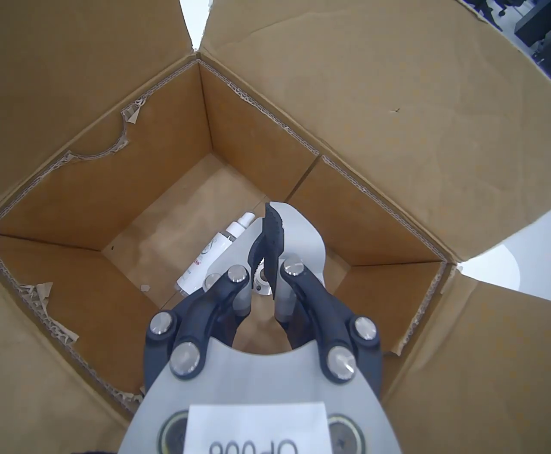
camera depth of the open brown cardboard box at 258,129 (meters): 0.210
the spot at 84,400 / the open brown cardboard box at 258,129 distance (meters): 0.243
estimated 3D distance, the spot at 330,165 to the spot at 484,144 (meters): 0.107
